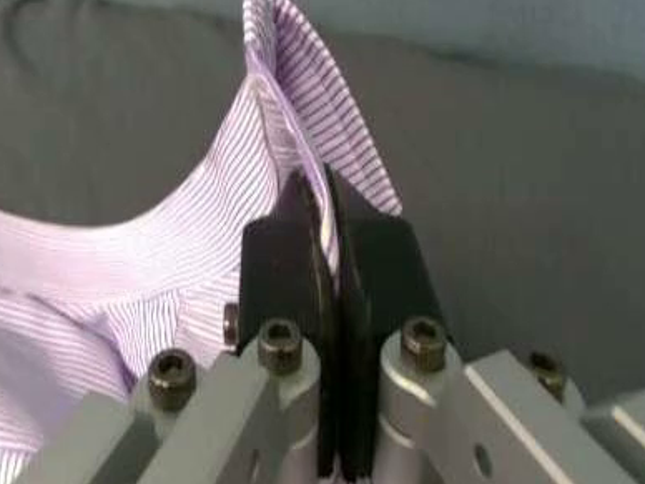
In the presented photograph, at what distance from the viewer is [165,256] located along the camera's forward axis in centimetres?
20.7

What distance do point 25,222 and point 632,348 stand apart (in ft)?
0.857

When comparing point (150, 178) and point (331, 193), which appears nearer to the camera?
point (331, 193)

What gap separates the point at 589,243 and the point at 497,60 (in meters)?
0.097

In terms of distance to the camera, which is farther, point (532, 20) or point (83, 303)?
point (532, 20)

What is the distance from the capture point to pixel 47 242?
216 millimetres

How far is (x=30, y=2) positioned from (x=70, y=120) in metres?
0.092

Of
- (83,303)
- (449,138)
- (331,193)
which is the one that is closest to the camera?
(331,193)

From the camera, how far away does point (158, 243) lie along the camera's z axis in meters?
0.208

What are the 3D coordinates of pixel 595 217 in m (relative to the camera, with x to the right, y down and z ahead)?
(0.128, -0.009, 0.272)

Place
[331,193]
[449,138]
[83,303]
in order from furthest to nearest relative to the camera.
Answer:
1. [449,138]
2. [83,303]
3. [331,193]

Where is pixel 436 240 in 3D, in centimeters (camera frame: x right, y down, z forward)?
(5.1, -0.1, 25.8)

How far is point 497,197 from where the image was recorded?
0.891ft

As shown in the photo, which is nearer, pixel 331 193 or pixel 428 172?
pixel 331 193

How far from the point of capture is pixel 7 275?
8.31 inches

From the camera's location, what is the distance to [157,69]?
297 millimetres

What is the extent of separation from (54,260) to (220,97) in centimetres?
11.3

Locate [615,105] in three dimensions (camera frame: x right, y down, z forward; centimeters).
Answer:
(15.6, -5.5, 30.6)

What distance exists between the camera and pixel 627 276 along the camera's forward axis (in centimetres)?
25.9

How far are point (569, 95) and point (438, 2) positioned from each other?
81 millimetres

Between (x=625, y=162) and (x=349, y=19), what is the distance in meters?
0.153

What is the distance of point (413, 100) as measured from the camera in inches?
11.63

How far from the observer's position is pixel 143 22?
315mm
